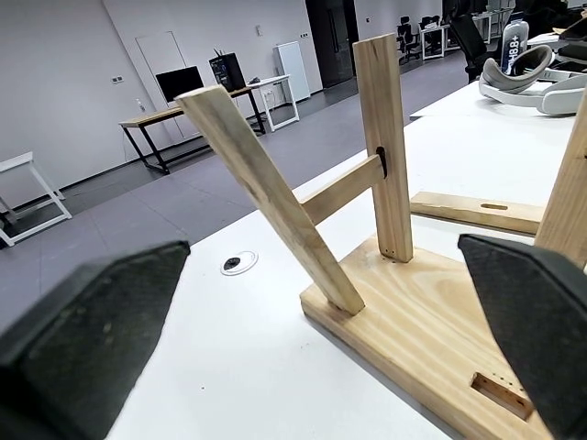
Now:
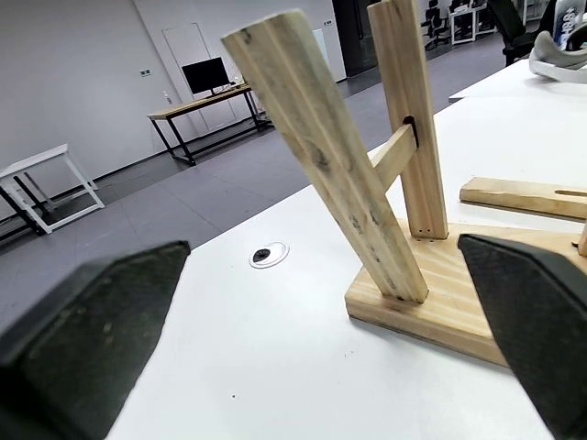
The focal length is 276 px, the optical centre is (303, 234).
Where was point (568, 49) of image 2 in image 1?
[512, 73]
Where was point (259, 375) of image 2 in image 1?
[225, 372]
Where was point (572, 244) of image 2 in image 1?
hidden
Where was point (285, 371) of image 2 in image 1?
[249, 367]
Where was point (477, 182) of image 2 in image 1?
[421, 196]
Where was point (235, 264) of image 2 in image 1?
[206, 272]
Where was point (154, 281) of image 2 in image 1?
on the gripper
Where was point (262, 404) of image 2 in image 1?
[228, 397]
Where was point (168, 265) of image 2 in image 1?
on the gripper
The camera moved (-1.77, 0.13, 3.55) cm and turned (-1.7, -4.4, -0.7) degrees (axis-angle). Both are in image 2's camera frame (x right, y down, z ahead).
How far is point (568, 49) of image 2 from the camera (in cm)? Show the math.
In image 1: (512, 73)
Lens distortion: too large to triangulate
Estimated depth: about 61.6 cm
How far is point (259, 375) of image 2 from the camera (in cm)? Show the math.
In image 1: (225, 372)
Lens distortion: small
With the camera's turn undone = (225, 372) rotated by (1.7, 4.4, 0.7) degrees = (247, 359)
Parallax in y = 359 - 375 = -16 px
Pixels from centre = 359 - 234 = 125 px
Depth = (focal length * move down - pixels from centre * move ahead) / parallax = (276 * 0.13 - 125 * 3.55) / (-16) = (35.88 - 443.75) / (-16) = -407.87 / (-16) = 25.5 cm
